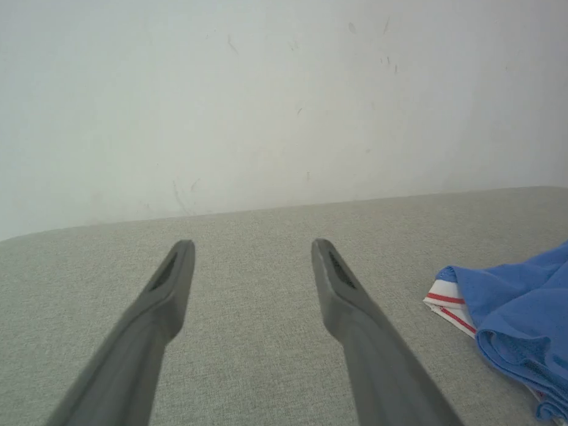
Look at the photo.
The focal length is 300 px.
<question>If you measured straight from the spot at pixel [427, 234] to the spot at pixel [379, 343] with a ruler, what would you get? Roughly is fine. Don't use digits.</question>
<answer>fourteen inches</answer>
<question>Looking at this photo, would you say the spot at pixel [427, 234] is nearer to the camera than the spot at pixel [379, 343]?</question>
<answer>no</answer>
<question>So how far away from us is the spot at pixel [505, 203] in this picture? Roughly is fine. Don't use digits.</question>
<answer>eighteen inches</answer>
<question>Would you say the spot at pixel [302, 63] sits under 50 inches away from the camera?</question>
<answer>yes</answer>
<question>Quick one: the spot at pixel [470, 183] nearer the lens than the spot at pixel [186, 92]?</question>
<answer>no</answer>
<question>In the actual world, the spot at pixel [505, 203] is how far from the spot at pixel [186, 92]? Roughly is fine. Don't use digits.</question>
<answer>twenty-one inches</answer>
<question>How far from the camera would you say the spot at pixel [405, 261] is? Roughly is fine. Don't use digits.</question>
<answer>thirteen inches</answer>
